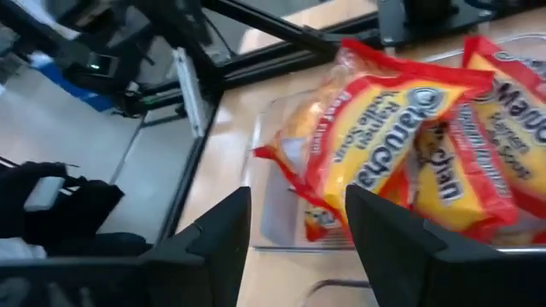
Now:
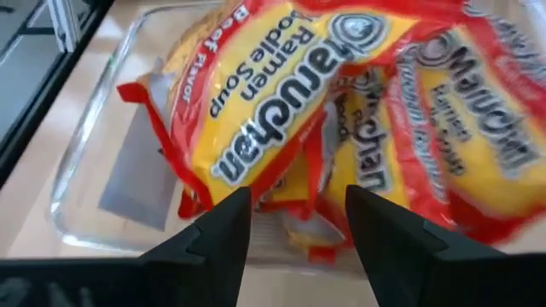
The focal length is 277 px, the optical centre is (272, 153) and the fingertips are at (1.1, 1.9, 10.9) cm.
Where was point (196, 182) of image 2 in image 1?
[327, 206]
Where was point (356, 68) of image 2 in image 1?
[429, 123]
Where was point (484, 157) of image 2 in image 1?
[543, 162]
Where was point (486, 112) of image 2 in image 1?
[538, 127]
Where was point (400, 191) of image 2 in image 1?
[470, 194]
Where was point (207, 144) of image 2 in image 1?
[334, 180]
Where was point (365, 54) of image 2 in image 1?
[434, 113]
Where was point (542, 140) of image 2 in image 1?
out of view
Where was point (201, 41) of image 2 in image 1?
[320, 116]
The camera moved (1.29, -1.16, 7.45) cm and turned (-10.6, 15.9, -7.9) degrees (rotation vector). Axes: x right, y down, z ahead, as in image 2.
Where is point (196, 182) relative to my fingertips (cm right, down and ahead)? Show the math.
Match in image 1: (327, 206)
Lens distortion: small
With the camera's turn undone = (327, 206) rotated by (10.6, -15.9, 7.9) degrees = (245, 155)
Shift in x = 245 − 196 = 49 px
Pixels from centre = 245 − 272 = -27 px
Depth = (focal length × move right − pixels from centre × move ahead) ÷ shift = (277 × 1.29 − (-27) × 7.45) ÷ 49 = (357.33 − (-201.15)) ÷ 49 = 558.48 ÷ 49 = 11.4 cm
Right of the camera = (x − centre x) × depth ÷ focal length = (196 − 272) × 11.4 ÷ 277 = -3.1 cm
Down from the camera = (y − centre y) × depth ÷ focal length = (182 − 153) × 11.4 ÷ 277 = 1.2 cm
Offset = (right, down, depth) − fingertips = (-3.1, 1.2, 11.4) − (1.1, 1.9, 10.9) = (-4.2, -0.7, 0.5) cm
Between the fingers? maybe
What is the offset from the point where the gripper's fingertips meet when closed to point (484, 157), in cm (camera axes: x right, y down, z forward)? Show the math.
Match in image 1: (543, 162)
Lens distortion: small
With the camera's turn undone = (543, 162) rotated by (10.6, -15.9, 7.9) degrees = (423, 139)
Shift in x = 423 − 484 = -61 px
Pixels from centre = 423 − 272 = 151 px
Depth = (focal length × move right − pixels from centre × move ahead) ÷ shift = (277 × 1.29 − 151 × 7.45) ÷ (-61) = (357.33 − 1124.95) ÷ (-61) = -767.62 ÷ (-61) = 12.6 cm
Right of the camera = (x − centre x) × depth ÷ focal length = (484 − 272) × 12.6 ÷ 277 = 9.6 cm
Down from the camera = (y − centre y) × depth ÷ focal length = (157 − 153) × 12.6 ÷ 277 = 0.2 cm
Offset = (right, down, depth) − fingertips = (9.6, 0.2, 12.6) − (1.1, 1.9, 10.9) = (8.5, -1.7, 1.7) cm
Between the fingers? no
